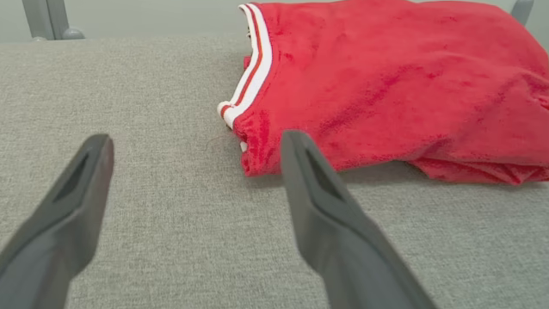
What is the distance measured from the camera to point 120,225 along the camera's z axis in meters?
0.225

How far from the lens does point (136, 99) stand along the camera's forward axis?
0.313 meters

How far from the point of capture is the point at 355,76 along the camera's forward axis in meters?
0.270

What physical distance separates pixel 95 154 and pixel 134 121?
0.691ft

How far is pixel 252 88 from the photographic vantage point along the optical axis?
0.877 feet

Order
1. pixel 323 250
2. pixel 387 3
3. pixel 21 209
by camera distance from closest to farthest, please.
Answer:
pixel 323 250
pixel 21 209
pixel 387 3

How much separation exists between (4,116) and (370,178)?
256 millimetres

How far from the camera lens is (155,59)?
36.6 centimetres

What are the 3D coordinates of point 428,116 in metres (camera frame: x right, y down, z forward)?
(0.086, -0.023, 0.264)

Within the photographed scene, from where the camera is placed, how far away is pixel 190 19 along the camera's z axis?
29.07 inches

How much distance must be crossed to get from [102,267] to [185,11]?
1.999 feet

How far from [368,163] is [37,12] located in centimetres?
64.2

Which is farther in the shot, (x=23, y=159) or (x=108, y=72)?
(x=108, y=72)

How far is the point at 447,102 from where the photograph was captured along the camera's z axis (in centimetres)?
26.7

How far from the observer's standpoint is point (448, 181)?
0.279 m

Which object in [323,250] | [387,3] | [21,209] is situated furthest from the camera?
[387,3]

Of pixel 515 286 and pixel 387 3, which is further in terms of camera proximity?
pixel 387 3

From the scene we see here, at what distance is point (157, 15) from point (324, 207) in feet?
2.344

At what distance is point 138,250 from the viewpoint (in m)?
0.215

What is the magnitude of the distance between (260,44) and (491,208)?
0.563ft

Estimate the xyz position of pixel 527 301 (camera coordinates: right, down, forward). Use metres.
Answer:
(0.115, 0.067, 0.231)

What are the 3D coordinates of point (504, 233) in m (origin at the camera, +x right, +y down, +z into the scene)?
(0.119, 0.041, 0.258)
